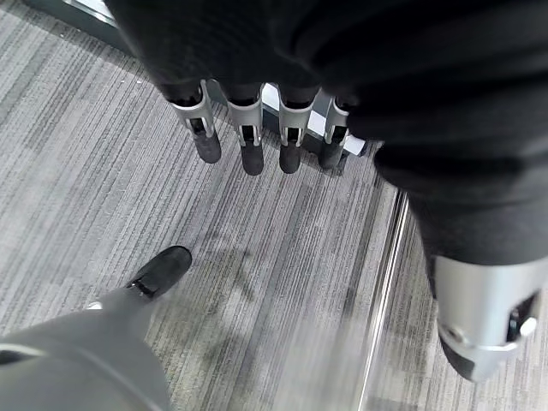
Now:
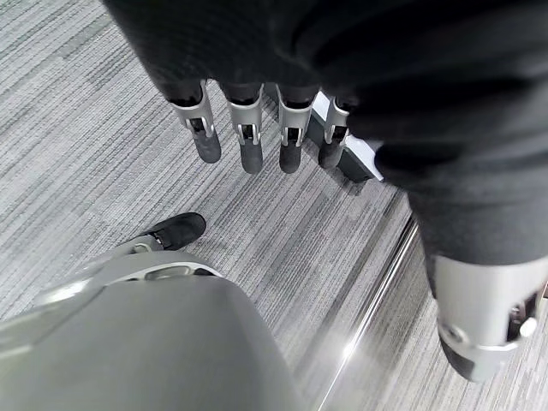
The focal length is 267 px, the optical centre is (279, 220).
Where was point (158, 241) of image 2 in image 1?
[144, 288]
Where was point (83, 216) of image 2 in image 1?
[63, 284]
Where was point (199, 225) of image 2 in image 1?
[185, 258]
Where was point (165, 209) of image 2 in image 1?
[145, 251]
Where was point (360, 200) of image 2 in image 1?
[346, 179]
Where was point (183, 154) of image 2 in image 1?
[146, 189]
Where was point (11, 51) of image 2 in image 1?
out of view
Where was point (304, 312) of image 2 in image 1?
[320, 311]
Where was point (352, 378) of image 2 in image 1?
[388, 362]
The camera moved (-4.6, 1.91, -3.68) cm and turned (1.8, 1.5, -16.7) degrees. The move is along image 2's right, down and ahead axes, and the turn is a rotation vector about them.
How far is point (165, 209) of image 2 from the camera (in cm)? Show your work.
Match in image 1: (145, 251)
Lens distortion: small
Without the rotation = (145, 251) rotated by (-1.8, -1.5, 16.7) degrees = (131, 218)
Shift in x = 131 - 165 = -34 px
Pixels from centre = 131 - 279 = -148 px
Depth = (focal length · move right - pixels from centre · move ahead) / shift = (267 · (-4.6) - (-148) · (-3.68)) / (-34) = (-1228.2 - 544.64) / (-34) = -1772.84 / (-34) = 52.1 cm
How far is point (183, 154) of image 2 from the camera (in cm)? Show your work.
Match in image 1: (146, 189)
Lens distortion: small
Without the rotation = (146, 189) rotated by (-1.8, -1.5, 16.7) degrees = (152, 159)
Shift in x = 152 - 183 = -31 px
Pixels from centre = 152 - 279 = -127 px
Depth = (focal length · move right - pixels from centre · move ahead) / shift = (267 · (-4.6) - (-127) · (-3.68)) / (-31) = (-1228.2 - 467.36) / (-31) = -1695.56 / (-31) = 54.7 cm
